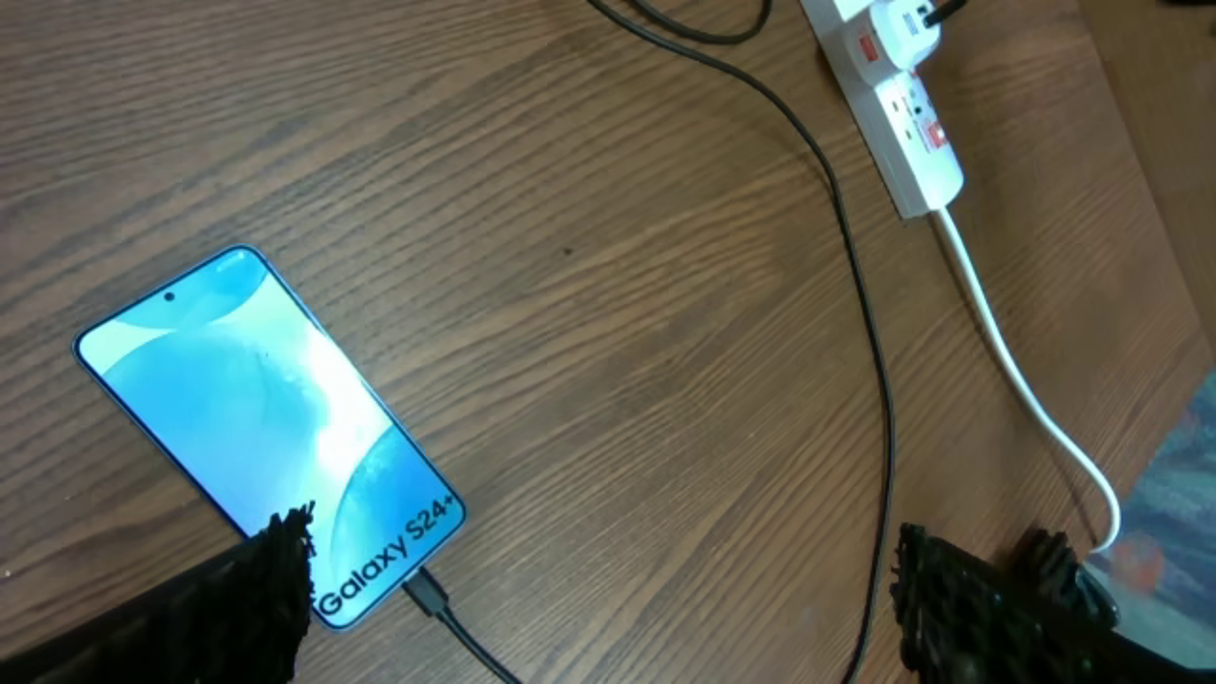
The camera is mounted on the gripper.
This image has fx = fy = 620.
<question>How long is it, the phone, in centimetres? Reply in plain English.</question>
<answer>The longest side of the phone is approximately 15.6 cm.</answer>
<question>What's the depth to the phone, in centimetres? Reply in plain English.</question>
<answer>The camera depth at the phone is 24.9 cm.</answer>
